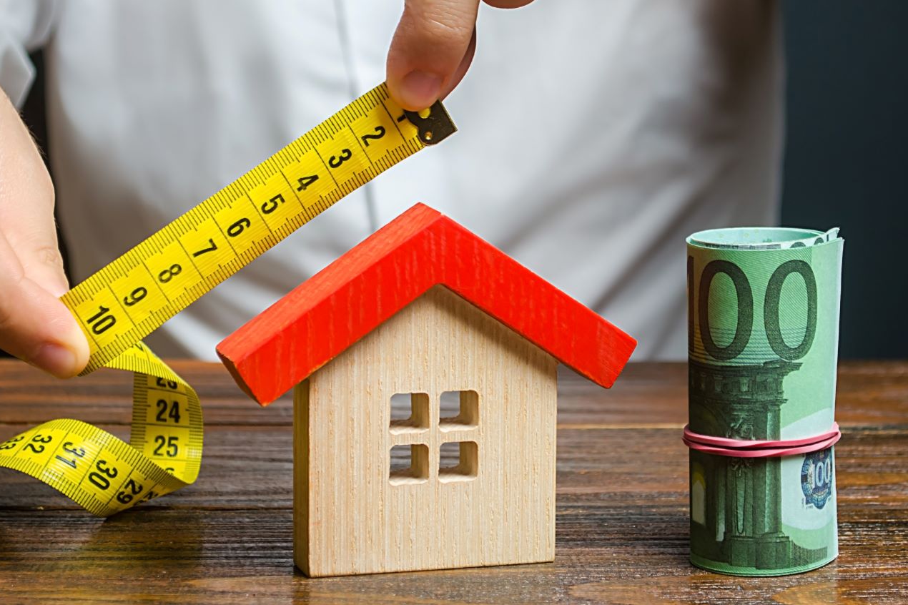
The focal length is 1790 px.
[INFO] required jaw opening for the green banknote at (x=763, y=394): 34 mm
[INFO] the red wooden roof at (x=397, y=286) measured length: 97 mm
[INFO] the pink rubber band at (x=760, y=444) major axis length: 36 mm
